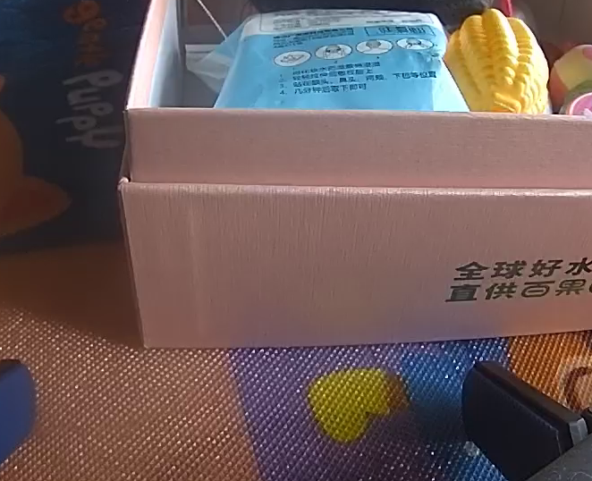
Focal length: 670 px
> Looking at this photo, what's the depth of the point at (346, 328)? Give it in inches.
6.6 inches.
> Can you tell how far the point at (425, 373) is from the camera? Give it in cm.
About 16.8 centimetres from the camera.
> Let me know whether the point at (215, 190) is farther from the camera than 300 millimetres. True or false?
False.
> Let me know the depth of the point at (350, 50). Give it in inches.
About 6.7 inches.
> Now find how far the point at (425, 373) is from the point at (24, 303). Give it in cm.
roughly 11.1 centimetres
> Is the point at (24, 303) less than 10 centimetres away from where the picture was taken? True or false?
False.
